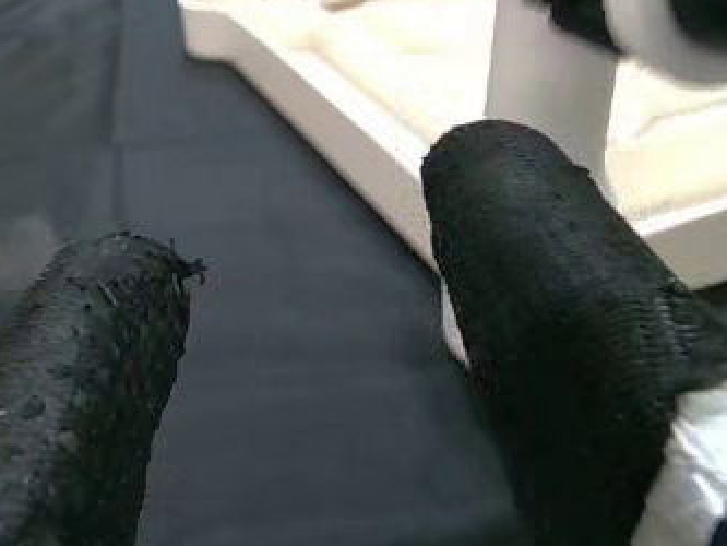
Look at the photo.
(1) For the log: distance between the spot at pixel 457,173 and the spot at pixel 311,123?
A) 0.63 m
B) 0.35 m
C) 0.19 m
Solution: B)
(2) Could you tell me how far apart the spot at pixel 313,16 and the spot at pixel 361,256 really are?
A) 0.20 m
B) 0.35 m
Solution: A)
(3) Calculate the distance from the spot at pixel 391,291 to the spot at pixel 374,88.
A) 0.28 m
B) 0.13 m
Solution: B)
(4) So which is further, the spot at pixel 391,291 or the spot at pixel 313,16?
A) the spot at pixel 313,16
B) the spot at pixel 391,291
Solution: A)
(5) Figure out whether the spot at pixel 361,256 or the spot at pixel 457,173 is nearer the camera.
A) the spot at pixel 457,173
B) the spot at pixel 361,256
Solution: A)
